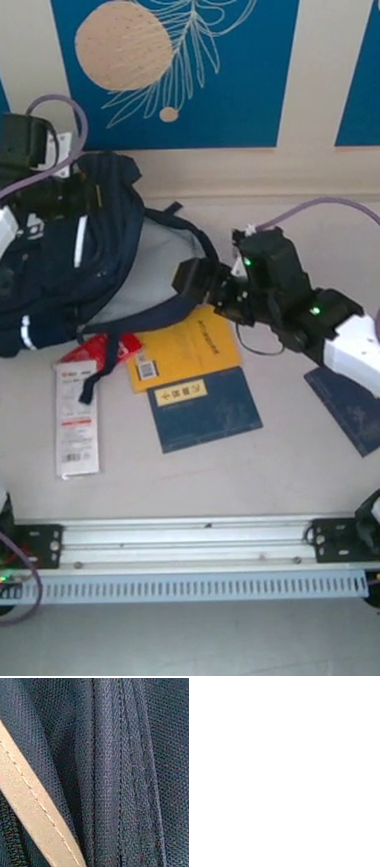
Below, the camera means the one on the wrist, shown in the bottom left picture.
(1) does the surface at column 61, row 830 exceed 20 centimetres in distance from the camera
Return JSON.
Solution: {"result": false}
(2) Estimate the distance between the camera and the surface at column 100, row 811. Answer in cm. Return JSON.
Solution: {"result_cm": 8.5}
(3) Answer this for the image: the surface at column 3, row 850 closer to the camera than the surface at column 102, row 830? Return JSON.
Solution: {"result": false}
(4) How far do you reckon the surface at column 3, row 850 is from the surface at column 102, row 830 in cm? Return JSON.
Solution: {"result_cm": 3.9}
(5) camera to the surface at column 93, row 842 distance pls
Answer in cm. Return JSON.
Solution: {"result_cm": 8.4}
